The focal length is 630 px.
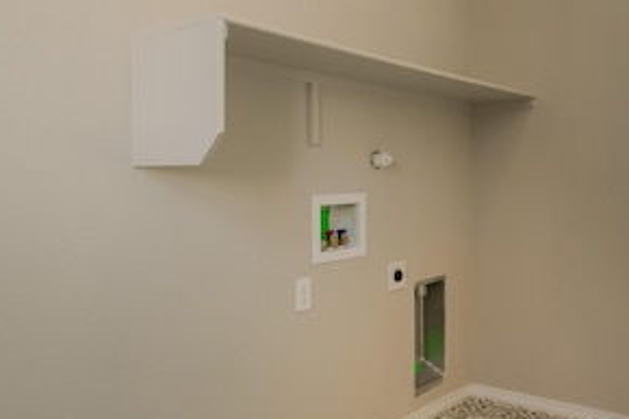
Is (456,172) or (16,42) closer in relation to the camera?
(16,42)

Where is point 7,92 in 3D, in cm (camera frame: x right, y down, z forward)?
(-71, -29, 173)

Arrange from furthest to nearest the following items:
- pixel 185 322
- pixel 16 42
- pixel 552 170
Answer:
pixel 552 170 → pixel 185 322 → pixel 16 42

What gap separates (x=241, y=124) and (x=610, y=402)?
6.67 feet

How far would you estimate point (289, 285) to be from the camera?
2363 mm

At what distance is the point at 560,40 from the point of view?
9.17 ft

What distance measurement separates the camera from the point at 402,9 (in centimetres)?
277

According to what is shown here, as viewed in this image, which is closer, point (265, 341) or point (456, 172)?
point (265, 341)

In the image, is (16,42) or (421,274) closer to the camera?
(16,42)

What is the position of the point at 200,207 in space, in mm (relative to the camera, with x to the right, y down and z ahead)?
(-330, -11, 2093)

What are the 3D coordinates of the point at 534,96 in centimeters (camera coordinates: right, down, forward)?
(107, -55, 287)

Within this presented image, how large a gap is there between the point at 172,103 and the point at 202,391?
36.1 inches

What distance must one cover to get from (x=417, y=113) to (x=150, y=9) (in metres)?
1.28

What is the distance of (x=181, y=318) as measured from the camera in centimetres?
207

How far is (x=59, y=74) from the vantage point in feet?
5.92

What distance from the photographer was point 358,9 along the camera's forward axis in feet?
8.41

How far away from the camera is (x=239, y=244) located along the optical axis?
7.22 feet

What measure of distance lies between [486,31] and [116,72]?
192 centimetres

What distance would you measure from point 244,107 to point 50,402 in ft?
3.27

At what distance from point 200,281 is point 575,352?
70.1 inches

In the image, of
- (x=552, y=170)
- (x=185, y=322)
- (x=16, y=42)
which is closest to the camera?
(x=16, y=42)

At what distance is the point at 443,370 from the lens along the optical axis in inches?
121

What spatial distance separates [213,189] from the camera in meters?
2.12
